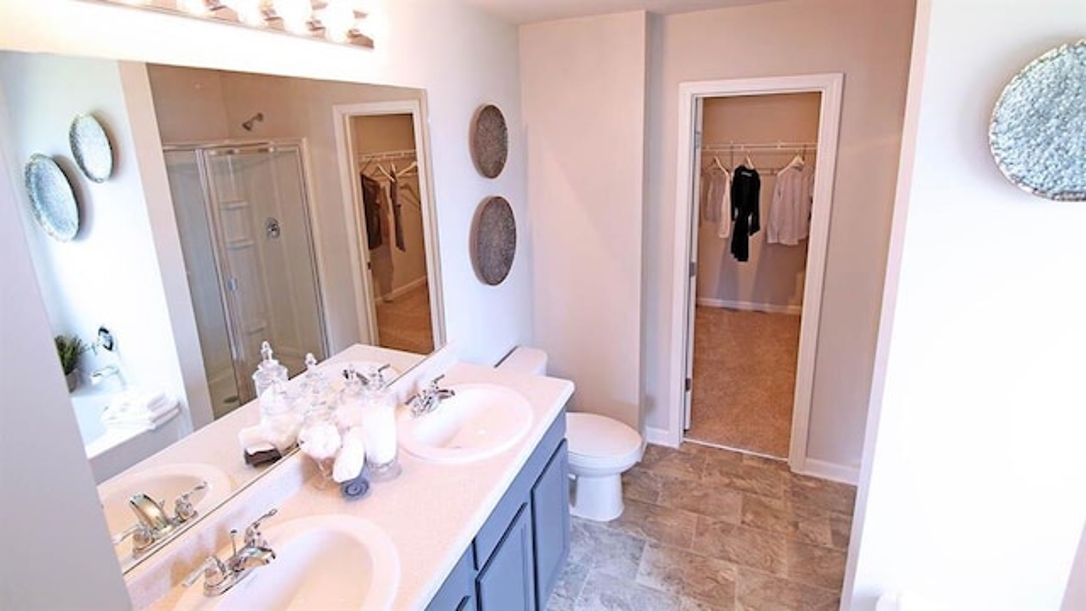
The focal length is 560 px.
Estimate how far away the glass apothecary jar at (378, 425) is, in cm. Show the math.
Endpoints: (375, 369), (382, 481)
True span ≈ 31.2 cm
Span in the image = √((382 − 375)² + (481 − 369)²) = 112 px
Depth = focal length × true span ÷ span in the image = 560 × 31.2 ÷ 112 = 156.0 cm
